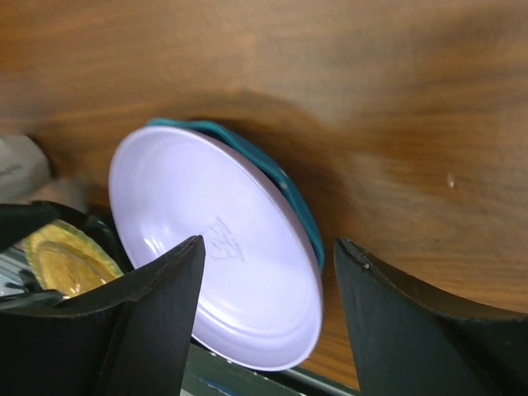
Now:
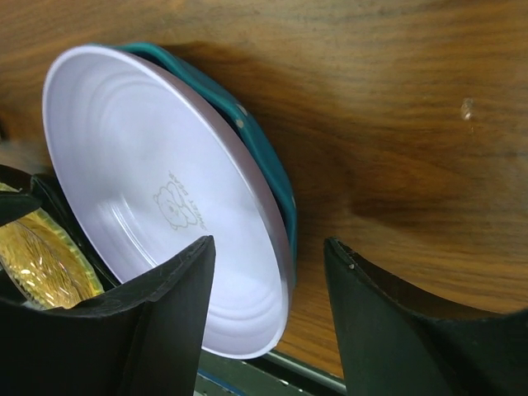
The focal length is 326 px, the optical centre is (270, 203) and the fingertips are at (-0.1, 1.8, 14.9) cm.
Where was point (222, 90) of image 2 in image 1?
[268, 158]
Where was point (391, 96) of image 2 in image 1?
[395, 167]
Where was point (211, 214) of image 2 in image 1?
[251, 249]
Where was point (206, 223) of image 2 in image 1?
[246, 257]
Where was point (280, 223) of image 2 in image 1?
[312, 252]
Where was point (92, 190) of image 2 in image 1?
[143, 229]
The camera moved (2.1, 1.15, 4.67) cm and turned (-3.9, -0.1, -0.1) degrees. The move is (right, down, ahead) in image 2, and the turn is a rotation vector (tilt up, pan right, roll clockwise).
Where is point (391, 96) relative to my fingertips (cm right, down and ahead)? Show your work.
Same point in image 1: (395, 167)
Lens distortion: small
Without the rotation = (395, 167) rotated by (3.9, 0.1, 0.1) degrees = (397, 145)
Parallax in y = 145 - 96 = 49 px
Pixels from centre = 145 - 203 = -58 px
Depth = (focal length * move down - pixels from centre * move ahead) / parallax = (326 * 1.15 - (-58) * 4.67) / 49 = (374.9 - (-270.86)) / 49 = 645.76 / 49 = 13.2 cm
Right of the camera = (x - centre x) * depth / focal length = (391 - 270) * 13.2 / 326 = 4.9 cm
Down from the camera = (y - centre y) * depth / focal length = (96 - 203) * 13.2 / 326 = -4.3 cm
From the fingertips = (right, down, depth) - fingertips = (4.9, -4.3, 13.2) - (-0.1, 1.8, 14.9) = (5.0, -6.1, -1.7) cm
Between the fingers? no
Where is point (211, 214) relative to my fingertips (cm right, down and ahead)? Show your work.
Same point in image 1: (251, 249)
Lens distortion: small
Without the rotation = (251, 249) rotated by (3.9, 0.1, 0.1) degrees = (252, 227)
Parallax in x = 252 - 211 = 41 px
Pixels from centre = 252 - 270 = -18 px
Depth = (focal length * move right - pixels from centre * move ahead) / parallax = (326 * 2.1 - (-18) * 4.67) / 41 = (684.6 - (-84.06)) / 41 = 768.66 / 41 = 18.7 cm
Right of the camera = (x - centre x) * depth / focal length = (211 - 270) * 18.7 / 326 = -3.4 cm
Down from the camera = (y - centre y) * depth / focal length = (214 - 203) * 18.7 / 326 = 0.6 cm
From the fingertips = (right, down, depth) - fingertips = (-3.4, 0.6, 18.7) - (-0.1, 1.8, 14.9) = (-3.3, -1.2, 3.8) cm
Between the fingers? no
